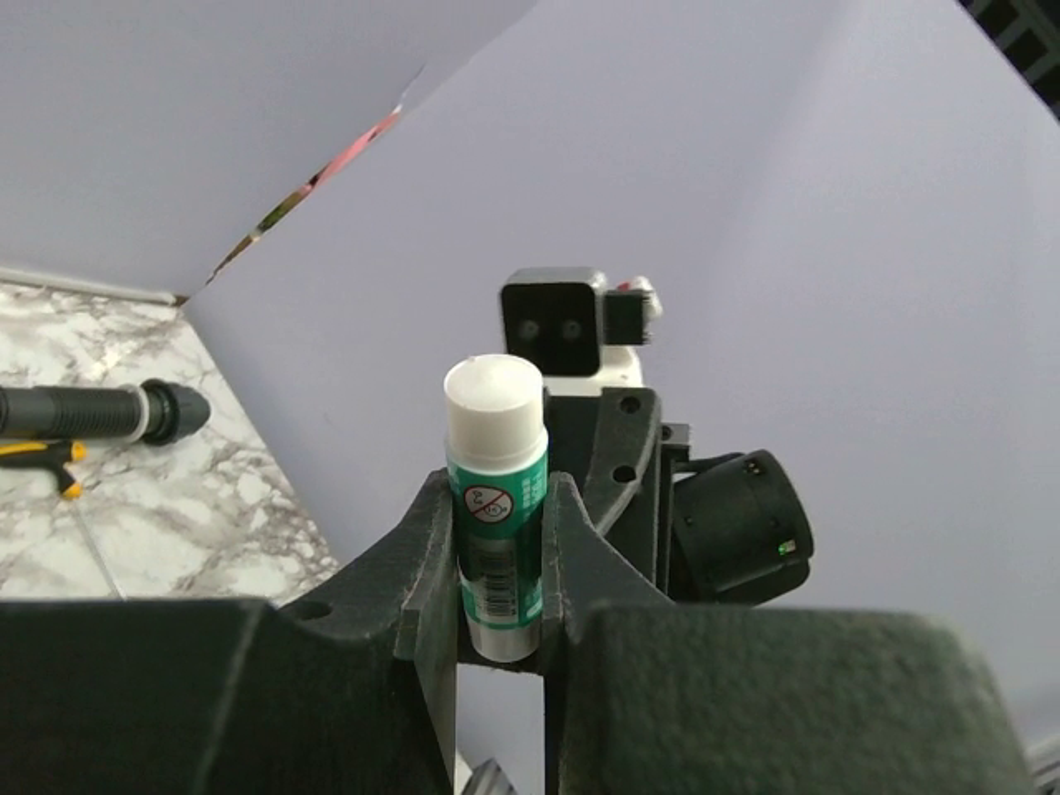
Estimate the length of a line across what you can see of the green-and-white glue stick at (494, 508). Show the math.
Real size: about 1.6 cm
Opposite edges: (456, 509), (542, 507)
Apparent size = sqrt((542 - 456)^2 + (509 - 507)^2) = 86 px
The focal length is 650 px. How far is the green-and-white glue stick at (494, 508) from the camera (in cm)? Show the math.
Depth = focal length * real size / apparent size = 650 * 1.6 / 86 = 12.1 cm
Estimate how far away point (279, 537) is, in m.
0.760
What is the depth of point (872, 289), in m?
0.701
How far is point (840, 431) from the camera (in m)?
0.717
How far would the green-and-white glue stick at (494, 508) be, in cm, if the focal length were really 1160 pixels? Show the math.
Depth = focal length * real size / apparent size = 1160 * 1.6 / 86 = 21.6 cm
